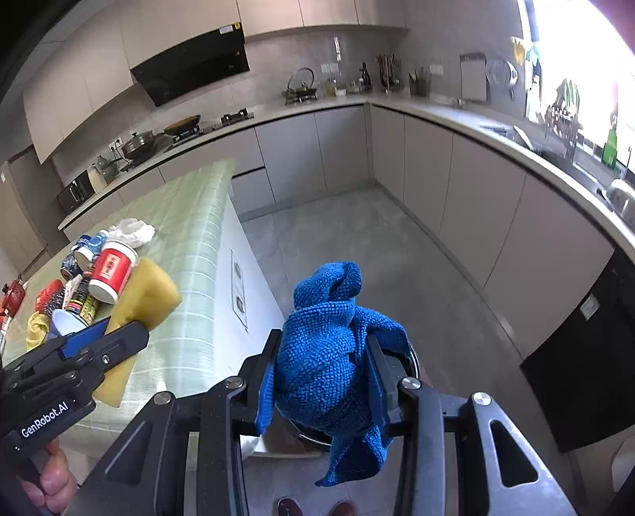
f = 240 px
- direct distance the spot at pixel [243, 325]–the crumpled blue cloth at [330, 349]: 16.7 inches
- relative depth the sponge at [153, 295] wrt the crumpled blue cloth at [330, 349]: 1.2 inches
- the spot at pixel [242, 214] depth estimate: 74.3 inches
